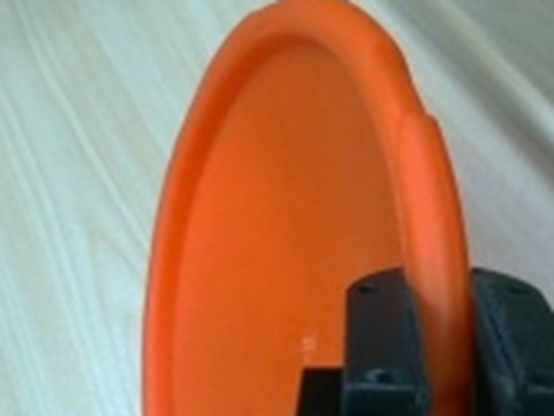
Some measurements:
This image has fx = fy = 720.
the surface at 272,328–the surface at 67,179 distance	12.7 cm.
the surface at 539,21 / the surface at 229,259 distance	13.1 cm.
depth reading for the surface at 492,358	7.8 cm.
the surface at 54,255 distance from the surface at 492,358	22.5 cm.
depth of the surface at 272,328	20.2 cm.
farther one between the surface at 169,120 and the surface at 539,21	The surface at 169,120.
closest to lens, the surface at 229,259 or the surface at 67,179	The surface at 229,259.
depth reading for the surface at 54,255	27.6 cm.
